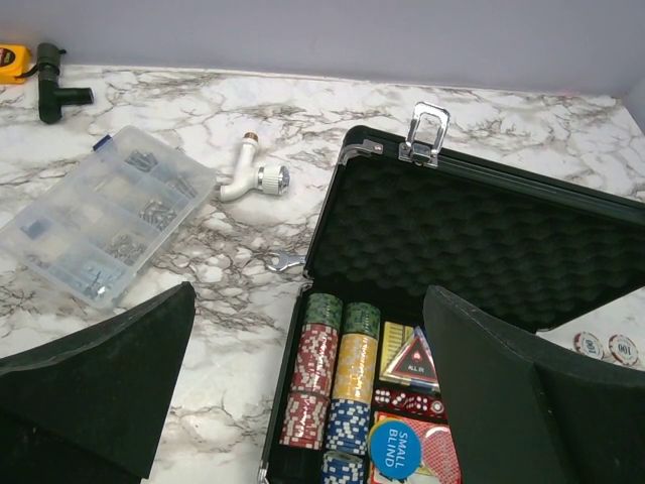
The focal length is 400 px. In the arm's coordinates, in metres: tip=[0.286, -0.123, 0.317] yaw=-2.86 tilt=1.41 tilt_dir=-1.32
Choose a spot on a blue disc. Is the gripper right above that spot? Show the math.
Blue disc: at (395, 446)
Where the gripper would land: (260, 412)
Gap right in the picture ~ 0.128 m
Gap up in the picture ~ -0.032 m
Picture right, in the arm's axes = (cos(yaw), sin(yaw)) = (cos(-2.86), sin(-2.86)) = (-0.961, -0.278)
Picture up, in the arm's axes = (-sin(yaw), cos(yaw)) = (0.278, -0.961)
Move = gap right * picture right + gap up * picture up = 0.128 * (-0.961, -0.278) + (-0.032) * (0.278, -0.961) = (-0.132, -0.005) m
New position = tip + move = (0.286, -0.123) + (-0.132, -0.005) = (0.154, -0.128) m
Distance to move = sqrt((-0.132)**2 + (-0.005)**2) = 0.132 m
Lined up (within 0.02 m)? 0.132 >= 0.02, so no
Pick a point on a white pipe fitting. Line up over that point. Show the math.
White pipe fitting: at (267, 178)
Where the gripper would land: (260, 412)
Gap right in the picture ~ -0.016 m
Gap up in the picture ~ 0.271 m
Picture right, in the arm's axes = (cos(yaw), sin(yaw)) = (cos(-2.86), sin(-2.86)) = (-0.961, -0.278)
Picture up, in the arm's axes = (-sin(yaw), cos(yaw)) = (0.278, -0.961)
Move = gap right * picture right + gap up * picture up = -0.016 * (-0.961, -0.278) + 0.271 * (0.278, -0.961) = (0.091, -0.256) m
New position = tip + move = (0.286, -0.123) + (0.091, -0.256) = (0.377, -0.379) m
Distance to move = sqrt(0.091**2 + (-0.256)**2) = 0.272 m
Lined up already (within 0.02 m)? 0.272 >= 0.02, so no
